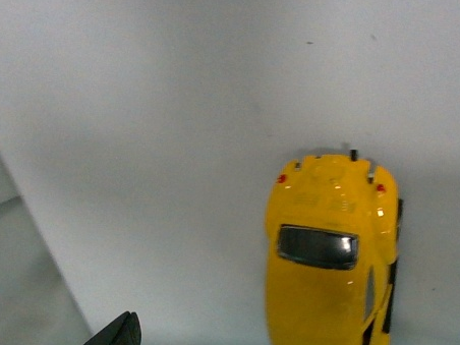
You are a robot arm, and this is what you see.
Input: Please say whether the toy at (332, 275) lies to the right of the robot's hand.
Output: yes
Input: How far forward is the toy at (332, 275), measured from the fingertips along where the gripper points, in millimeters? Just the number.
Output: 25
